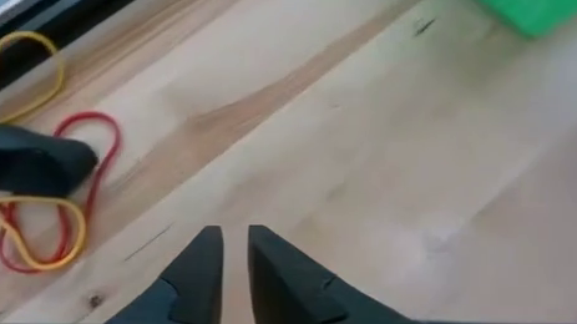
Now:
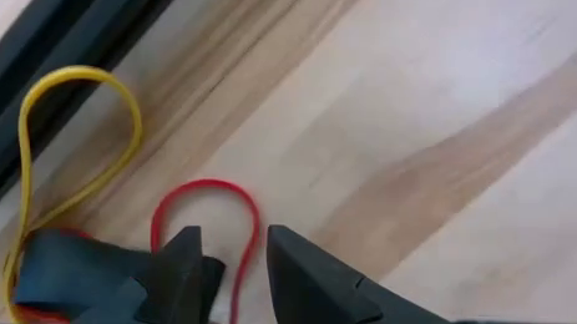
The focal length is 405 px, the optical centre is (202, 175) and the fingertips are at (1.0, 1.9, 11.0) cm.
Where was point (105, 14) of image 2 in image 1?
[56, 12]
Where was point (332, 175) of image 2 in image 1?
[165, 117]
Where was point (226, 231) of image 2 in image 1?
[99, 142]
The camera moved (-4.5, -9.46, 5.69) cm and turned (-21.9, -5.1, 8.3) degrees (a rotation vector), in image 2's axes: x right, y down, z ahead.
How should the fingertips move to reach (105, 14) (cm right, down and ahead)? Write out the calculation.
Match in image 1: (56, 12)
Lens distortion: small
With the camera's turn undone = (56, 12) rotated by (21.9, 5.1, -8.3) degrees = (24, -173)
Disparity in y = -173 - 14 = -187 px
Pixels from centre = -173 - 175 = -348 px
Depth = (focal length * move down - pixels from centre * move ahead) / disparity = (405 * (-9.46) - (-348) * 5.69) / (-187) = (-3831.3 - (-1980.12)) / (-187) = -1851.18 / (-187) = 9.9 cm
Right of the camera = (x - centre x) * depth / focal length = (105 - 202) * 9.9 / 405 = -2.4 cm
Down from the camera = (y - centre y) * depth / focal length = (14 - 175) * 9.9 / 405 = -3.9 cm
Offset = (right, down, depth) - fingertips = (-2.4, -3.9, 9.9) - (1.0, 1.9, 11.0) = (-3.4, -5.8, -1.1) cm
Would closing now pinch that exact spot? no
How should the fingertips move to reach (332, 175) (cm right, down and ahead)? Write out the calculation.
Match in image 1: (165, 117)
Lens distortion: small
With the camera's turn undone = (165, 117) rotated by (21.9, 5.1, -8.3) degrees = (177, -53)
Disparity in y = -53 - 175 = -228 px
Pixels from centre = -53 - 175 = -228 px
Depth = (focal length * move down - pixels from centre * move ahead) / disparity = (405 * (-9.46) - (-228) * 5.69) / (-228) = (-3831.3 - (-1297.32)) / (-228) = -2533.98 / (-228) = 11.1 cm
Right of the camera = (x - centre x) * depth / focal length = (332 - 202) * 11.1 / 405 = 3.6 cm
Down from the camera = (y - centre y) * depth / focal length = (175 - 175) * 11.1 / 405 = 0.0 cm
Offset = (right, down, depth) - fingertips = (3.6, 0.0, 11.1) - (1.0, 1.9, 11.0) = (2.6, -1.9, 0.1) cm
Would closing now pinch that exact spot? maybe
